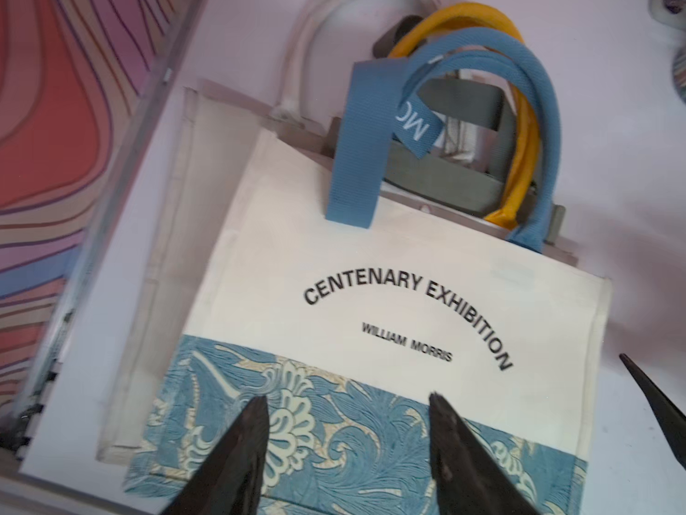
- How far left/right, up/down and in/out from the fingertips is the blue handle at pixel <354, 146>, in mm? A rough figure will do. Answer in JSON. Positive means right and up and forward.
- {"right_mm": 7, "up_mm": 43, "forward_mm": 168}
